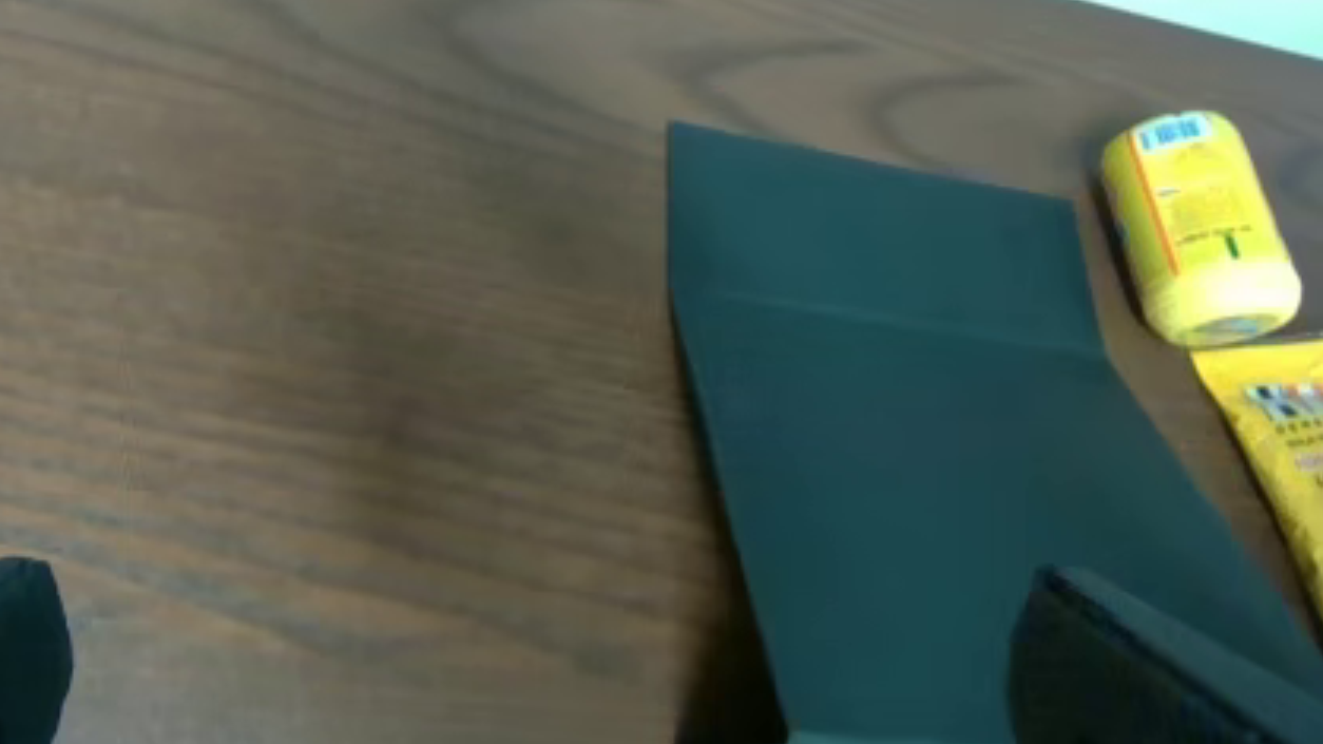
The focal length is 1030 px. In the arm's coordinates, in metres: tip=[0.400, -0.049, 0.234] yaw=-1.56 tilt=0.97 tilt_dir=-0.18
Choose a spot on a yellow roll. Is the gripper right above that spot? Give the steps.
Yellow roll: at (1201, 239)
Going straight down, the gripper lands at: (302, 736)
Offset right in the image ≈ 0.345 m
Offset up in the image ≈ 0.193 m
Image right, in the arm's axes = (cos(yaw), sin(yaw)) = (cos(-1.56), sin(-1.56)) = (0.011, -1.000)
Image up, in the arm's axes = (-sin(yaw), cos(yaw)) = (1.000, 0.011)
Move = offset right × image right + offset up × image up = 0.345 × (0.011, -1.000) + 0.193 × (1.000, 0.011) = (0.197, -0.343) m
Target = tip + move = (0.400, -0.049) + (0.197, -0.343) = (0.597, -0.392) m
Distance to move = √(0.197² + (-0.343)²) = 0.396 m
Lined up (within 0.02 m)? 0.396 ≥ 0.02, so no
